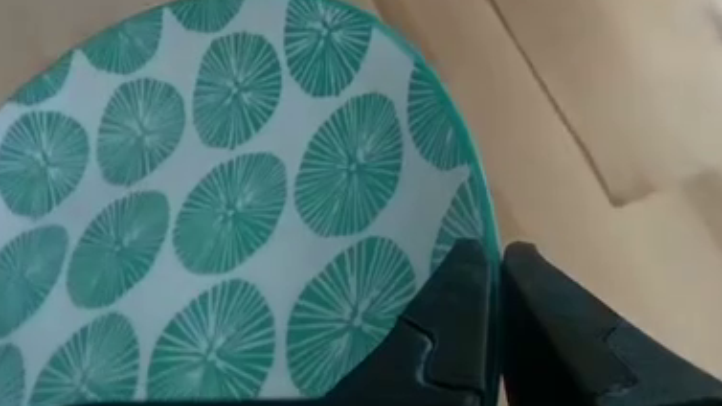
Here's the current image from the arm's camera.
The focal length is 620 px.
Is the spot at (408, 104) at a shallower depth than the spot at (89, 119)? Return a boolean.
true
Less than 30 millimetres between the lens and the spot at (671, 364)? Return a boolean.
false
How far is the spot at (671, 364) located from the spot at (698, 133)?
~176 millimetres
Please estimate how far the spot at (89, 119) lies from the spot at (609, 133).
~171 millimetres
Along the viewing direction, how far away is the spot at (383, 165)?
~140 millimetres
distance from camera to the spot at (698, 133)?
~208 millimetres
